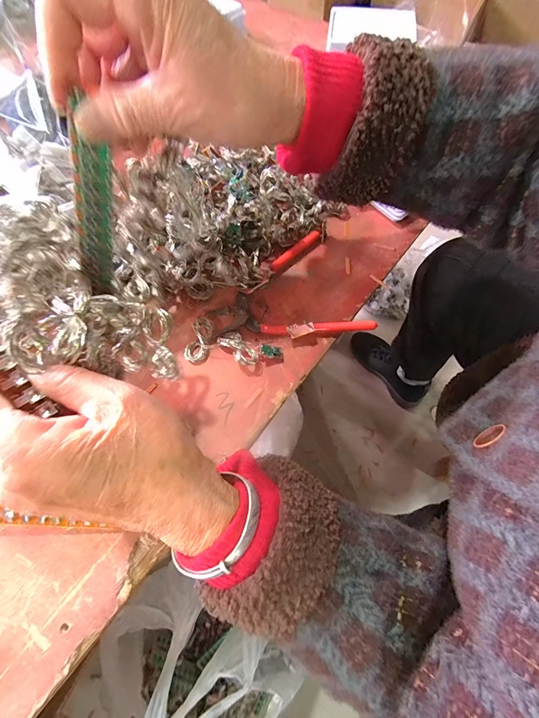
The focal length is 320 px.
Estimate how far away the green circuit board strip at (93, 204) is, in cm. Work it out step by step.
Edges: (80, 93), (99, 294)
Physical size ≈ 12.8 cm
Size in pixels = √((99 − 80)² + (294 − 93)²) = 202 px
Depth = focal length × physical size / size in pixels = 320 × 12.8 / 202 = 20.3 cm
